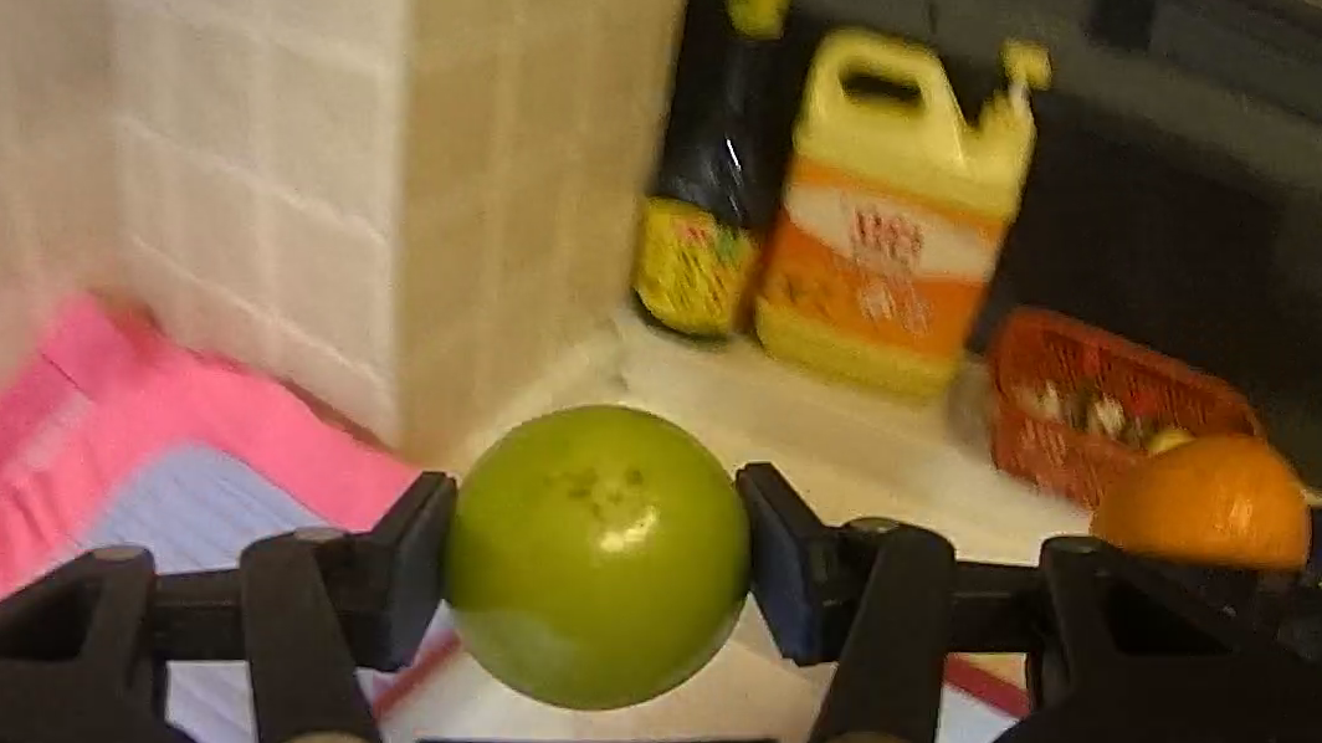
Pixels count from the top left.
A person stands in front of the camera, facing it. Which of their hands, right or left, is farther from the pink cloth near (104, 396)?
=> left
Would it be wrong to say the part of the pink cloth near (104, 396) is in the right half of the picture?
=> yes
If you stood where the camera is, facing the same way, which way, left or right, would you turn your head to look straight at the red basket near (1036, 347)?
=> right
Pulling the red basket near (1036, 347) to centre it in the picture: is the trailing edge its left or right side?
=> right
